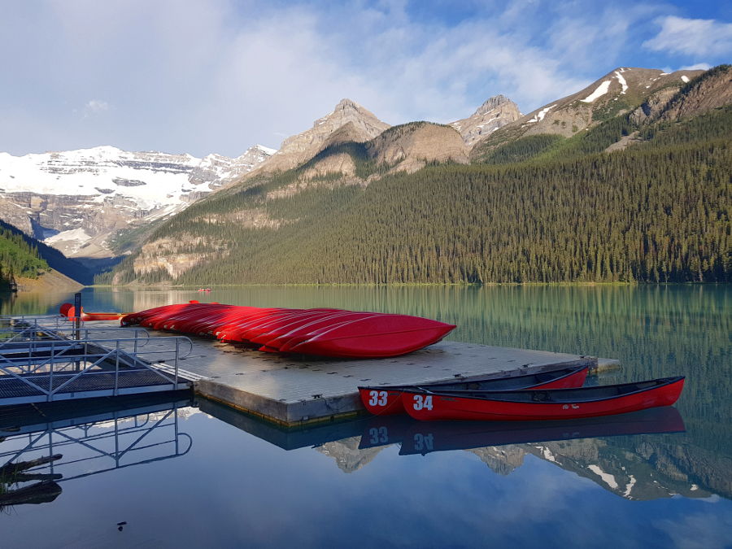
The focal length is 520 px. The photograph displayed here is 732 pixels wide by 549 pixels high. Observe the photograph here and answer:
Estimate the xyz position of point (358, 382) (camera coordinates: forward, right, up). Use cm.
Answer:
(1276, -19, -265)

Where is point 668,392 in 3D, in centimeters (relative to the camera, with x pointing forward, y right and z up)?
(1247, 723, -282)

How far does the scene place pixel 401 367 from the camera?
1499cm

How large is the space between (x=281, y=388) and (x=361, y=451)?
3073 mm

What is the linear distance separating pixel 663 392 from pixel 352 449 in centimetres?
773

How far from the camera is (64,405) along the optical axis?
538 inches

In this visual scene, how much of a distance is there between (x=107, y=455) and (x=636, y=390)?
11.4 m

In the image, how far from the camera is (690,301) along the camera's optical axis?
170ft

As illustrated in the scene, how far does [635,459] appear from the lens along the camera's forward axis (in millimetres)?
9484

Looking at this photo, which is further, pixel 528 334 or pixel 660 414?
pixel 528 334

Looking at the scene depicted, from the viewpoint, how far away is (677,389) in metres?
12.6

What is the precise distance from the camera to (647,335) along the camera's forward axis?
1013 inches

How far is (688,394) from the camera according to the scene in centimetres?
1433

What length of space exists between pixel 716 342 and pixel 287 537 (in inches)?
920

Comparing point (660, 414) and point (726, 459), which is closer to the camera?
point (726, 459)

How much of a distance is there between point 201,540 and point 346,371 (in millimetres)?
8021

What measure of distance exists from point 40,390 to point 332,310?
10.1m

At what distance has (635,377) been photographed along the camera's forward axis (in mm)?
16344

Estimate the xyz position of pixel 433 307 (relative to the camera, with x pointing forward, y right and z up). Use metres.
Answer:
(49.31, 6.35, -3.15)

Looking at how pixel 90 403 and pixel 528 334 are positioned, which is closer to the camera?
pixel 90 403

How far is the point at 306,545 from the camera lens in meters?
6.41

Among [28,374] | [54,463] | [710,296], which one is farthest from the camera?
[710,296]

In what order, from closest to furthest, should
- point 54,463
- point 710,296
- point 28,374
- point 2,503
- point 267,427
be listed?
point 2,503 < point 54,463 < point 267,427 < point 28,374 < point 710,296
